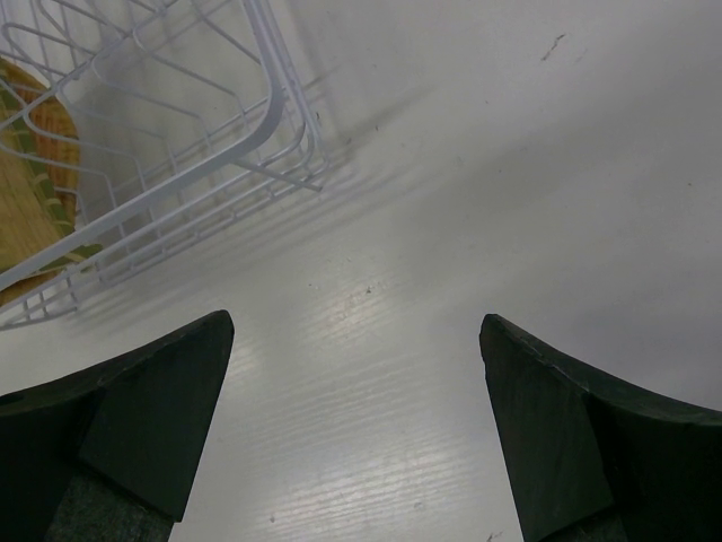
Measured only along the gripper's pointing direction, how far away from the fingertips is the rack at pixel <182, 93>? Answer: Approx. 9.1 in.
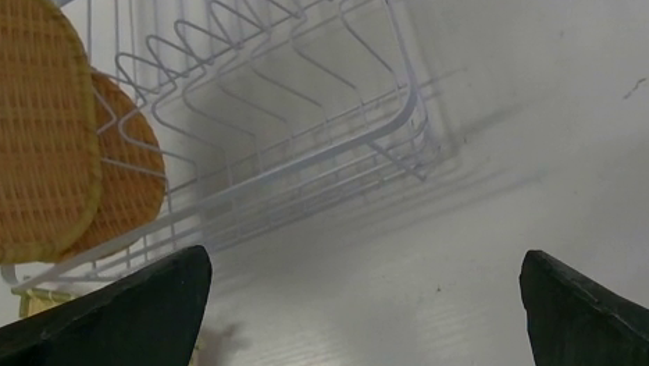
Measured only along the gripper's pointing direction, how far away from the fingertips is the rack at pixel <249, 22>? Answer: Approx. 13.9 in.
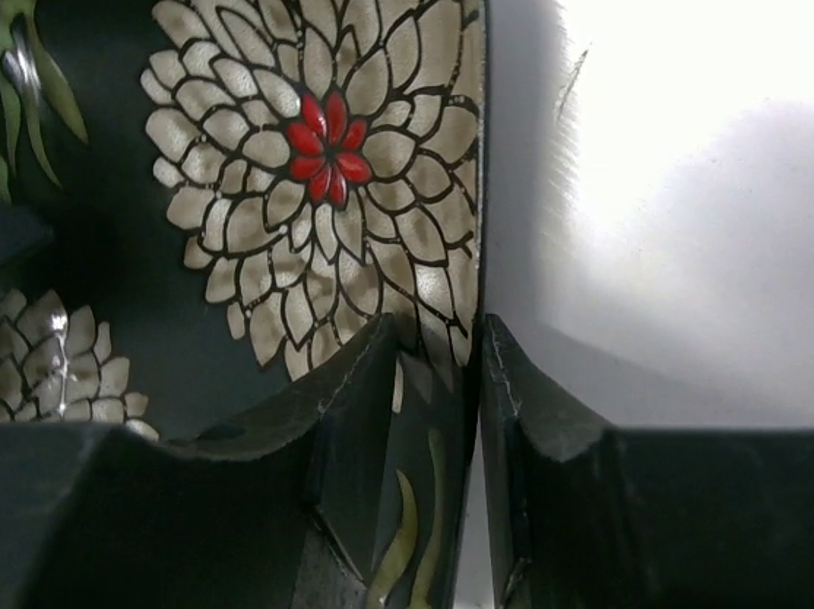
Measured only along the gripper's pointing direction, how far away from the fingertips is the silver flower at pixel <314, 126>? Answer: Approx. 1.6 in.
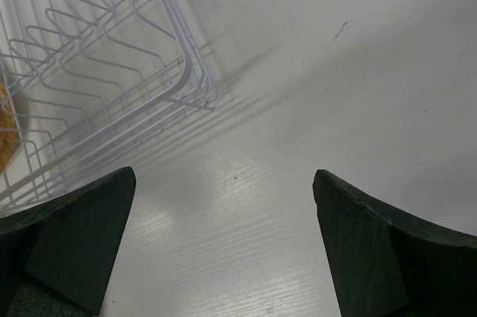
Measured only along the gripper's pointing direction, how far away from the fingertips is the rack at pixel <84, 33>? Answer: Approx. 11.5 in.
